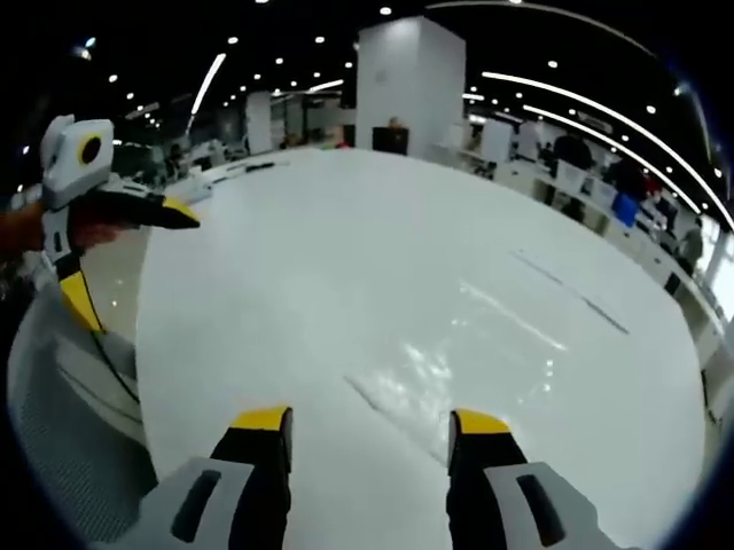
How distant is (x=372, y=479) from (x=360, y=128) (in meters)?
3.19

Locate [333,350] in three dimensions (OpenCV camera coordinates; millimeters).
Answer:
(-34, 54, 227)

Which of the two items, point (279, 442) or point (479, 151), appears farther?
point (479, 151)

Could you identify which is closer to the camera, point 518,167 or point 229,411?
point 229,411

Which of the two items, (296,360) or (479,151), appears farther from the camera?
(479,151)

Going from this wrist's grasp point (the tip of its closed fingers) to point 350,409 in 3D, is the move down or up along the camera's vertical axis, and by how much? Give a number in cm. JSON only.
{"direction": "down", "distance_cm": 3.8}

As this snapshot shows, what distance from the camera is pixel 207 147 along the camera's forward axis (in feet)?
10.61

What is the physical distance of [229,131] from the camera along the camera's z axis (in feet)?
12.64

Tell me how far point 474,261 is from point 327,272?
8.96 inches

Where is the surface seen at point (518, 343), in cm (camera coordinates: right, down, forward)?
(17.2, 5.6, 23.5)

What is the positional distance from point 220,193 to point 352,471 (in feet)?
2.83

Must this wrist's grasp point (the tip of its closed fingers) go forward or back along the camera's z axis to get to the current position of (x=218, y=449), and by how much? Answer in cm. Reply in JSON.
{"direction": "back", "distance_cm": 6.9}

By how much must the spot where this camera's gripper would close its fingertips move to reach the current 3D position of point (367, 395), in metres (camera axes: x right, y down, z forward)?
(-0.012, 0.030, 0.064)

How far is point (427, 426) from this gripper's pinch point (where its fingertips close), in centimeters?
7.5

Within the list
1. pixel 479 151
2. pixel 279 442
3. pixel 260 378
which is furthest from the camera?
pixel 479 151

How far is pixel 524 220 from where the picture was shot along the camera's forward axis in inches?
21.83

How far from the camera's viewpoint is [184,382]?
0.18m

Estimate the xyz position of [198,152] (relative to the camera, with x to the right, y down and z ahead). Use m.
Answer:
(-3.215, -2.691, 3.181)

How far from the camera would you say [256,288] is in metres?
0.29

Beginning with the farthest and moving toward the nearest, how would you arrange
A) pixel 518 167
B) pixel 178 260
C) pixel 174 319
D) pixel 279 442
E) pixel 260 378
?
pixel 518 167 → pixel 178 260 → pixel 174 319 → pixel 260 378 → pixel 279 442

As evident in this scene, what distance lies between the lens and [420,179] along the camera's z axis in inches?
30.32

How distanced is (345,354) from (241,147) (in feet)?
19.58

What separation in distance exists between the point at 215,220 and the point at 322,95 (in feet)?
18.69

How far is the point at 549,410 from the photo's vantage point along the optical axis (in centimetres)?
16.7

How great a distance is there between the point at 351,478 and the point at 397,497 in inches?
1.43

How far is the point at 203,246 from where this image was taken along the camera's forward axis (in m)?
0.38

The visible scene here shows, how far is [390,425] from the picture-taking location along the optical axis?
17.1 centimetres
